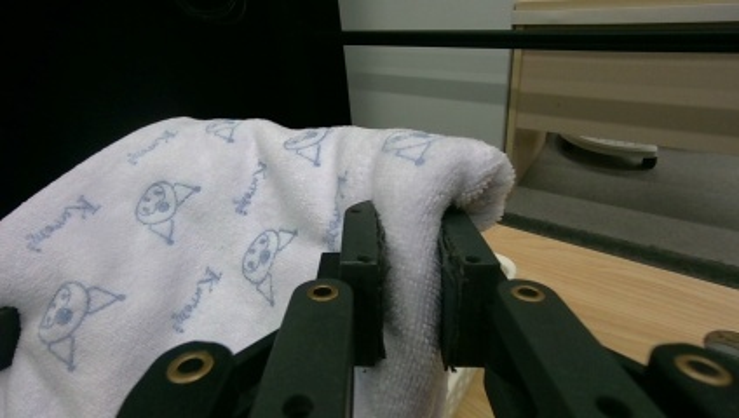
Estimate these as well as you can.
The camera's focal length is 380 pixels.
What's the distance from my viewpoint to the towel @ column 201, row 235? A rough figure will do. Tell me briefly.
Estimated at 14cm.
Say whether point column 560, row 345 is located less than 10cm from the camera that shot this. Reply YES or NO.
YES
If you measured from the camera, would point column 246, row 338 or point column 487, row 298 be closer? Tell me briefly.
Point column 487, row 298 is closer.
